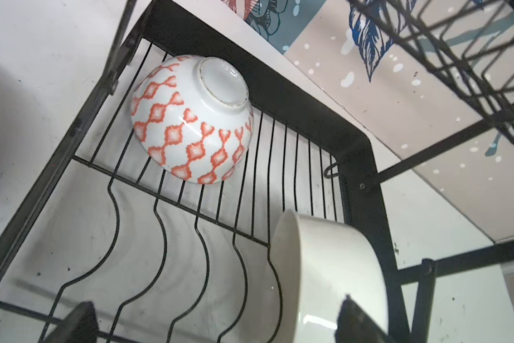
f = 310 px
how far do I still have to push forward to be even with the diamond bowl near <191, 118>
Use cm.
Approximately 15.1 cm.
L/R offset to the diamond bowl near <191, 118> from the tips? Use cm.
1.7 cm left.
